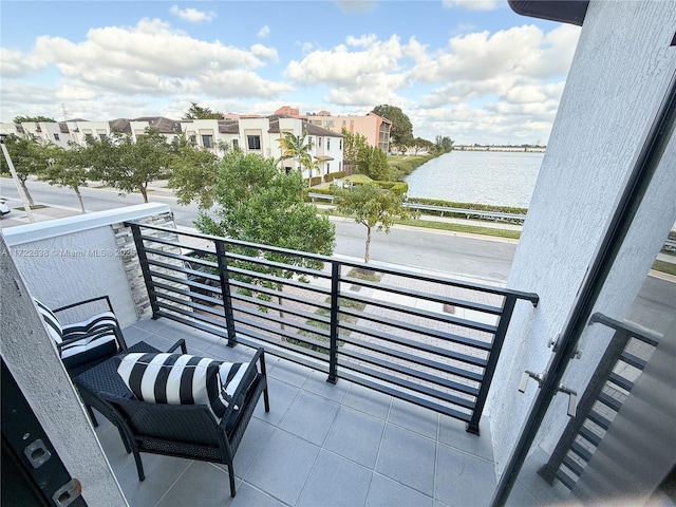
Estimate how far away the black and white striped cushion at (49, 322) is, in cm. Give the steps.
Endpoints: (35, 298), (59, 344)
True span ≈ 31.6 cm
Apparent span = √((59 − 35)² + (344 − 298)²) = 52 px
Focal length ≈ 280 px
Depth = focal length × true span / apparent span = 280 × 31.6 / 52 = 170.2 cm
